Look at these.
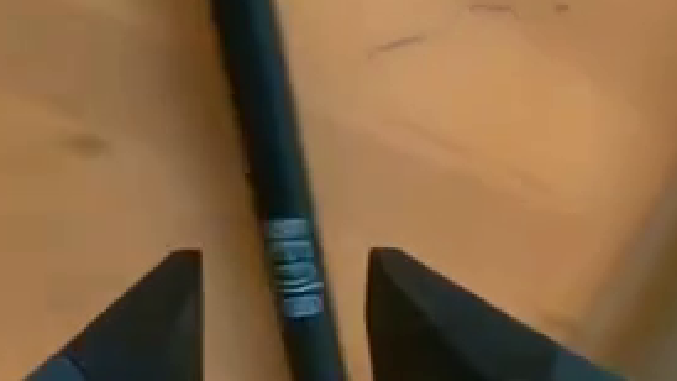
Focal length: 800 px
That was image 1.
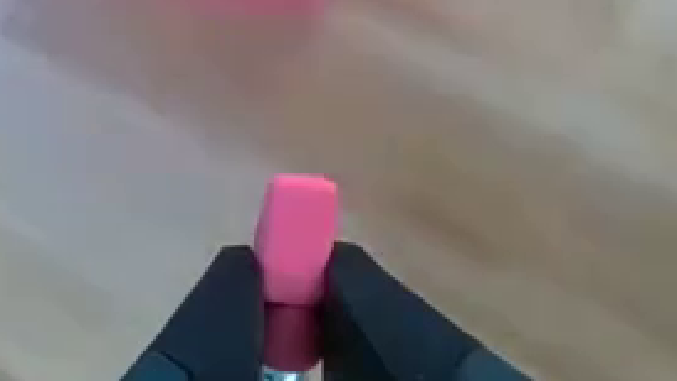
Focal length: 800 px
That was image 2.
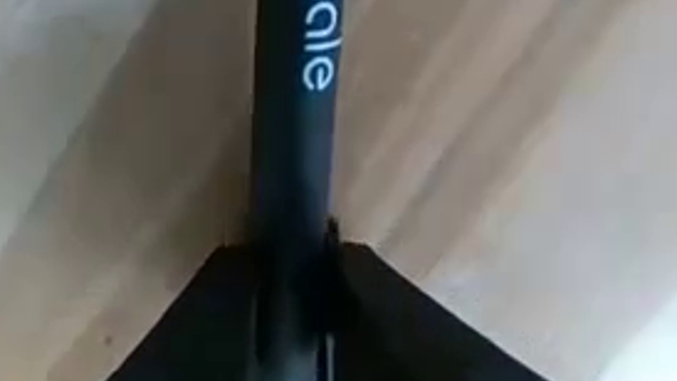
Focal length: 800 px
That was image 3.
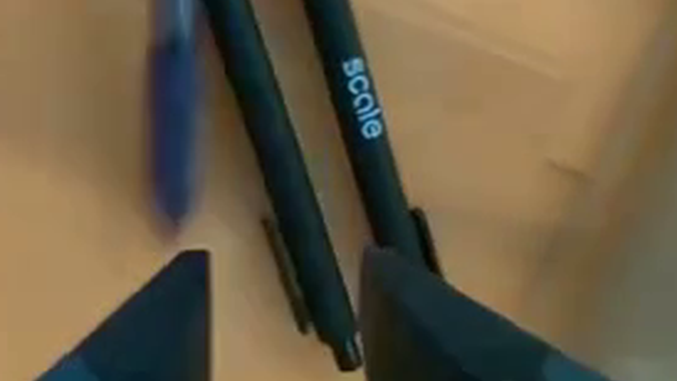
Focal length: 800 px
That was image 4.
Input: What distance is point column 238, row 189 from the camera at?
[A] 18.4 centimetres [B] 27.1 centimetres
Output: [A] 18.4 centimetres
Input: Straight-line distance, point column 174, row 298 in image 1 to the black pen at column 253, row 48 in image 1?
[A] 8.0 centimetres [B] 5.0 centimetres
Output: [B] 5.0 centimetres
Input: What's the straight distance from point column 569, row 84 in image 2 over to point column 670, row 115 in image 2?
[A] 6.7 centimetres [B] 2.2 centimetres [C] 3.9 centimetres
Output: [B] 2.2 centimetres
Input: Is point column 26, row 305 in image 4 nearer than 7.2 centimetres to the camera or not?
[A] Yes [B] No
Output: [B] No
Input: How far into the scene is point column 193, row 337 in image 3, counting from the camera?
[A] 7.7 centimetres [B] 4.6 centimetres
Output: [A] 7.7 centimetres
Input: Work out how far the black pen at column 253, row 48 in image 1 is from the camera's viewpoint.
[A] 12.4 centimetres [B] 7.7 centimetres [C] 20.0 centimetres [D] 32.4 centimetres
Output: [A] 12.4 centimetres
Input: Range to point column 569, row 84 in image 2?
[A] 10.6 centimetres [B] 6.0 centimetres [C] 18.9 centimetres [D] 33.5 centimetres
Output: [C] 18.9 centimetres
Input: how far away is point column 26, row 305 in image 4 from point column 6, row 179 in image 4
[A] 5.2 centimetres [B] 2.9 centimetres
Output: [B] 2.9 centimetres
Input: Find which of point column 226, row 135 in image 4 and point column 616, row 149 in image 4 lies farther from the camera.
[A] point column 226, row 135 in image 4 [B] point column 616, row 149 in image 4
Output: [B] point column 616, row 149 in image 4
